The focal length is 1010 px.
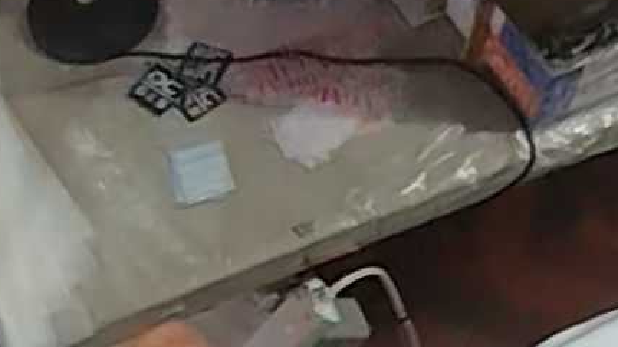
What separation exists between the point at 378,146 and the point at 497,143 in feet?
0.301

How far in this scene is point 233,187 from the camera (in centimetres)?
77.5

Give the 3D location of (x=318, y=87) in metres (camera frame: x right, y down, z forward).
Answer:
(0.008, -0.070, 0.821)

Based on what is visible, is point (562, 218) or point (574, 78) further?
point (562, 218)

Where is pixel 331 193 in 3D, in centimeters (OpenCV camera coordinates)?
(1.7, 1.5, 76.4)

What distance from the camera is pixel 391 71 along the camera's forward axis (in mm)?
832

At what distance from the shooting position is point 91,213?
0.762 meters

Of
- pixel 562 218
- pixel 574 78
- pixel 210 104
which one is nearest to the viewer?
pixel 574 78

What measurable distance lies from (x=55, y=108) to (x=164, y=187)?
12.4 cm

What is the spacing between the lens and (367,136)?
799 mm

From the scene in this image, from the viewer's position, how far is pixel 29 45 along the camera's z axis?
84.5 cm

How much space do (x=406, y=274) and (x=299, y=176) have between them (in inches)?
28.61

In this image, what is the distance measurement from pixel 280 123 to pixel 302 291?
0.448ft

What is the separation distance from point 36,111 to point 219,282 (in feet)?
0.711

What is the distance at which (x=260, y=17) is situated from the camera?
2.811 feet

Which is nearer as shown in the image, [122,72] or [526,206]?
[122,72]

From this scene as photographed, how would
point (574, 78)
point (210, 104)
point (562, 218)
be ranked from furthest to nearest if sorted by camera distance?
1. point (562, 218)
2. point (210, 104)
3. point (574, 78)

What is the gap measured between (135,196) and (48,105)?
0.119m

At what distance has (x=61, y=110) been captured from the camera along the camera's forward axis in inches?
32.10

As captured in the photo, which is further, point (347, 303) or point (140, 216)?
point (347, 303)

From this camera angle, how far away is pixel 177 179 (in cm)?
77.6

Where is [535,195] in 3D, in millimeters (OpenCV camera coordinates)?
(318, 30, 1426)

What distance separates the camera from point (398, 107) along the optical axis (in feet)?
2.668
